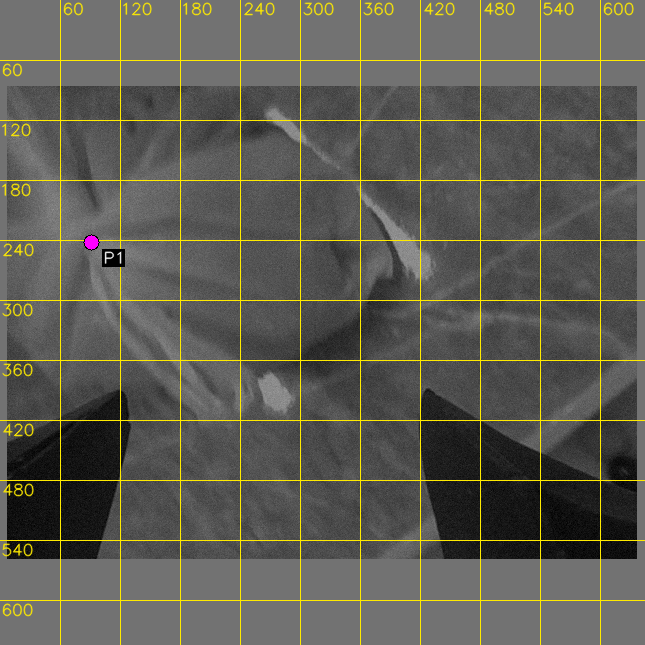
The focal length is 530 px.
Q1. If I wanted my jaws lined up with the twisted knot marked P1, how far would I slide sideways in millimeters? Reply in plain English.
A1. The off-center distance of the twisted knot marked P1 from the gripper centerline is 114 millimeters left.

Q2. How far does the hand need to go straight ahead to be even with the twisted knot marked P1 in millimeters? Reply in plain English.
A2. The approach-axis offset between the TCP and the twisted knot marked P1 is 166 millimeters.

